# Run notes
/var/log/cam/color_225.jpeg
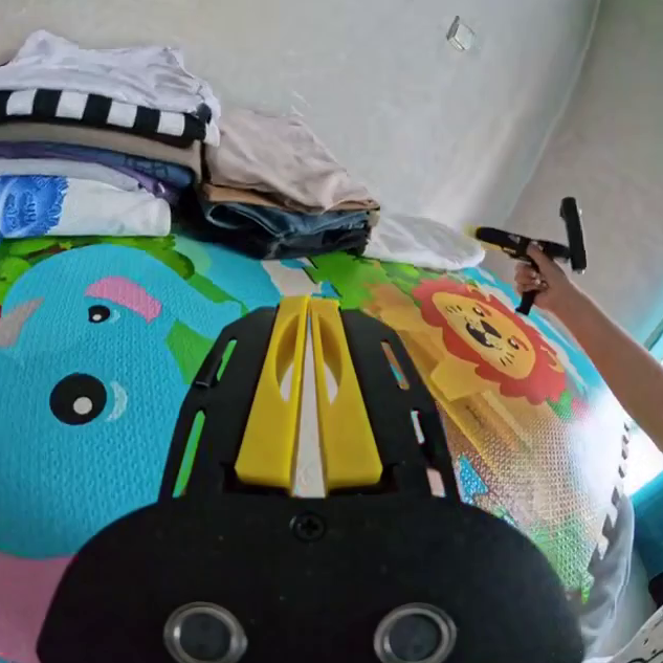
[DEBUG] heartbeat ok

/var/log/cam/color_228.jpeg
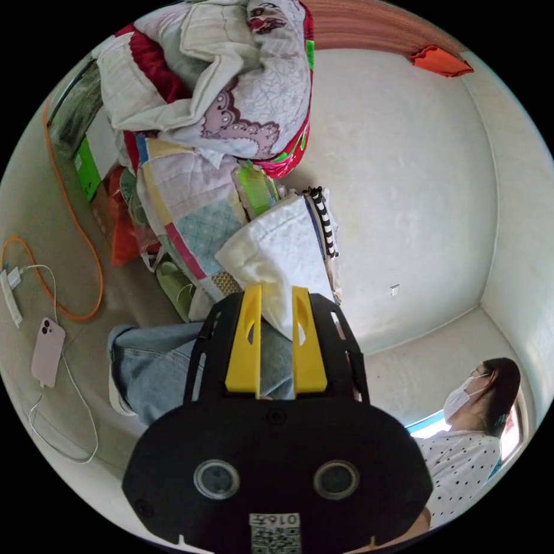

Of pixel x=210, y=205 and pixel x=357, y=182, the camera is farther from pixel x=357, y=182.
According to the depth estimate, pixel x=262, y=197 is three hundred sixty-five millimetres from the camera.
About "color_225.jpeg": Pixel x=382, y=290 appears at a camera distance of five hundred fifty-one millimetres.
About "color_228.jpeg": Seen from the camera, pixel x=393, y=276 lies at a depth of one thousand four hundred thirty-three millimetres.
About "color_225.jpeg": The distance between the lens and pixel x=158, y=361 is two hundred fifty-four millimetres.
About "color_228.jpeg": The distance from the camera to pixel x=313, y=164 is one thousand fourteen millimetres.
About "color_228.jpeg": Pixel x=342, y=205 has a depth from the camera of one thousand one hundred fifty-five millimetres.
